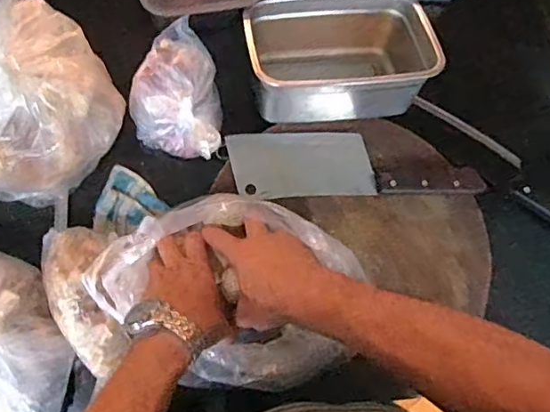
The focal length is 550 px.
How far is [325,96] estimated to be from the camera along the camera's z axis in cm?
68.5

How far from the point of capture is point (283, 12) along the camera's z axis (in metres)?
0.671

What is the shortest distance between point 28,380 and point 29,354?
0.026 meters

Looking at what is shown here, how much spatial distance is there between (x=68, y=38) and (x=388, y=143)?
40.7cm

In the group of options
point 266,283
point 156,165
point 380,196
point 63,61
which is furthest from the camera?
point 156,165

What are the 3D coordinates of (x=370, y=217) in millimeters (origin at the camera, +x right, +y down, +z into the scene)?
(110, 13, 694)

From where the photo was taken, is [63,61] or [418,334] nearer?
[418,334]

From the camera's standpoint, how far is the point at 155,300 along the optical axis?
511 millimetres

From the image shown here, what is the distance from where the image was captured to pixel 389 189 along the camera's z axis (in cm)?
69.6

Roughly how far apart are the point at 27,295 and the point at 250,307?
243mm

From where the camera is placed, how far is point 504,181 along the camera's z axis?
0.766m

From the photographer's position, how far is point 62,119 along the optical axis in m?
0.558

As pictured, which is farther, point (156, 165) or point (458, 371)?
point (156, 165)

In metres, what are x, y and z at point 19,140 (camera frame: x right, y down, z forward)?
(-0.279, -0.071, 0.562)

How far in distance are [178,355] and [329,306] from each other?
0.137 m

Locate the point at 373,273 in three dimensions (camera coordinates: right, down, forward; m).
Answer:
(0.112, 0.079, 0.690)

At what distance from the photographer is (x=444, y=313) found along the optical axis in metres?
0.457

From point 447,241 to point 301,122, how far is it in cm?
22.1

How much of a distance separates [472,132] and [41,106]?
1.766ft

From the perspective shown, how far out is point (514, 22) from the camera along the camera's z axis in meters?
0.744

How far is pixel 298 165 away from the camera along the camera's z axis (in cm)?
68.2

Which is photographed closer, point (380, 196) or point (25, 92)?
point (25, 92)

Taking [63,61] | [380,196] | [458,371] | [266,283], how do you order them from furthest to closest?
[380,196], [63,61], [266,283], [458,371]
